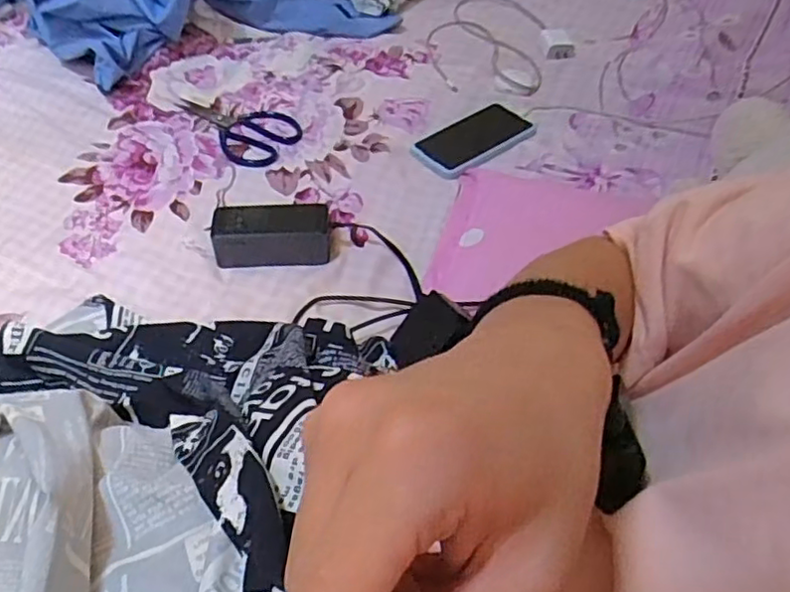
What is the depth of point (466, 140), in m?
0.841
